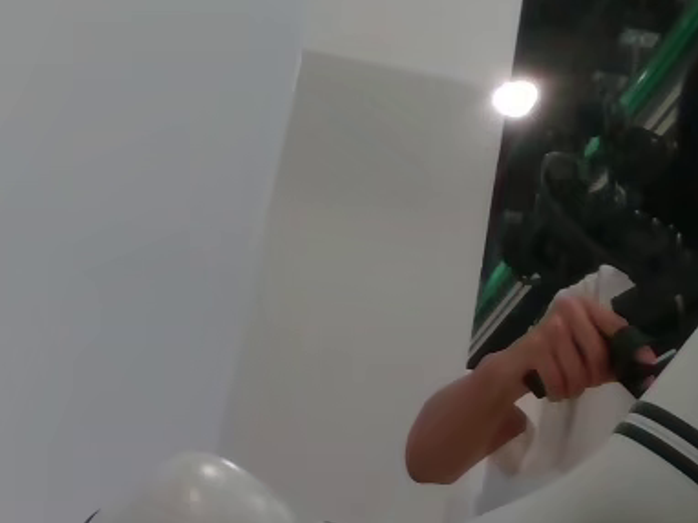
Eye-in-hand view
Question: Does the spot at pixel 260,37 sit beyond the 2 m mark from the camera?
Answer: No.

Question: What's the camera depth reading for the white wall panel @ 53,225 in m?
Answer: 0.92 m.

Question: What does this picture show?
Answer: A tilted view of pale wall panels, with a person's arm gripping a dark device in front of a dark area with a bright round light and green strips.

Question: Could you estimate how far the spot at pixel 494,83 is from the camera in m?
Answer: 2.16 m.

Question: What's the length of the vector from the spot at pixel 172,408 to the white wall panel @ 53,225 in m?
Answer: 0.18 m.

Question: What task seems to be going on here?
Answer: Someone holding or operating a dark handheld device

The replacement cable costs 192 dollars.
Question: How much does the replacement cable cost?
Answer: The replacement cable costs 192 dollars.

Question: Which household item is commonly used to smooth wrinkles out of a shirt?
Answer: A clothes iron

